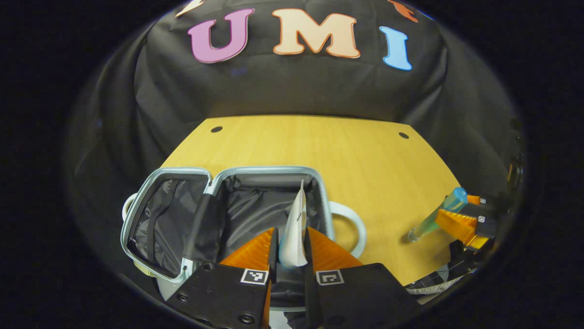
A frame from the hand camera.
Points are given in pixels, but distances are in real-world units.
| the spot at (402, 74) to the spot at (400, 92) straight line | 114 millimeters. |
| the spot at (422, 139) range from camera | 556 millimeters. |
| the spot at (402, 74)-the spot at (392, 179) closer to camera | The spot at (392, 179). |
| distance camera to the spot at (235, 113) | 658 millimeters. |
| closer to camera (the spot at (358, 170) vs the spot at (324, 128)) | The spot at (358, 170). |
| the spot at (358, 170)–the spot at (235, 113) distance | 593 millimeters. |
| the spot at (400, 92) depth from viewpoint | 523 millimeters. |
